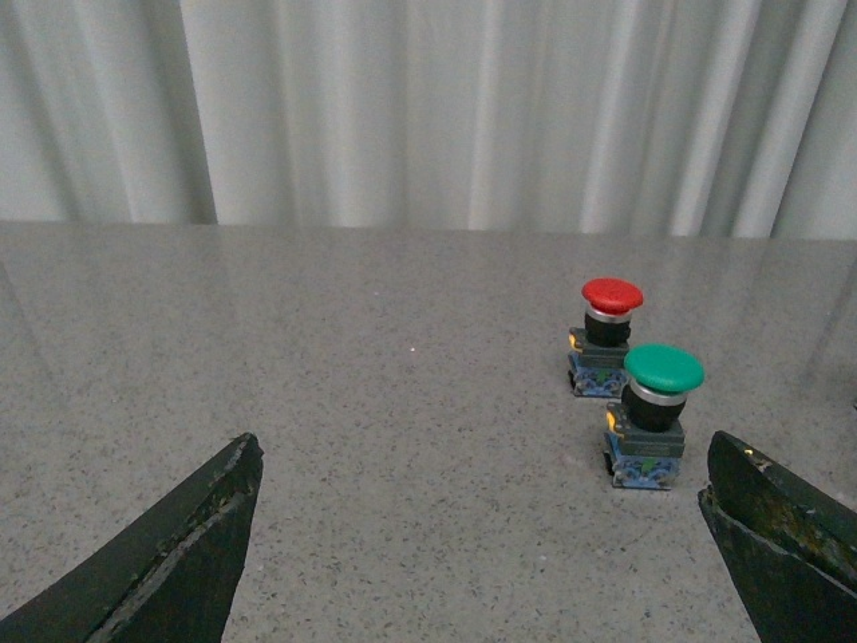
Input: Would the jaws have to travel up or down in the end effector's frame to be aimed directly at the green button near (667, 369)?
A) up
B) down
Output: B)
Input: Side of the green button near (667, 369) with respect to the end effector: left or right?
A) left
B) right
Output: B)
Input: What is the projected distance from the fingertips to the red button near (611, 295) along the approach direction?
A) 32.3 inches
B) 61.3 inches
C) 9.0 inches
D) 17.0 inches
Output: C)
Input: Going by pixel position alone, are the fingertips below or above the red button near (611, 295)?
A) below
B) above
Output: A)
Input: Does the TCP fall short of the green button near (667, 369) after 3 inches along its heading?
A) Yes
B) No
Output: A)
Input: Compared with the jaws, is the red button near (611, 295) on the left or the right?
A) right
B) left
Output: A)
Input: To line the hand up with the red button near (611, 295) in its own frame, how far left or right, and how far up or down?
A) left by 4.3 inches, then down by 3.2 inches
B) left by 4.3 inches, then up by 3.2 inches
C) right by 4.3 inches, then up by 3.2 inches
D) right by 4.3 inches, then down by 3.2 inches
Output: D)
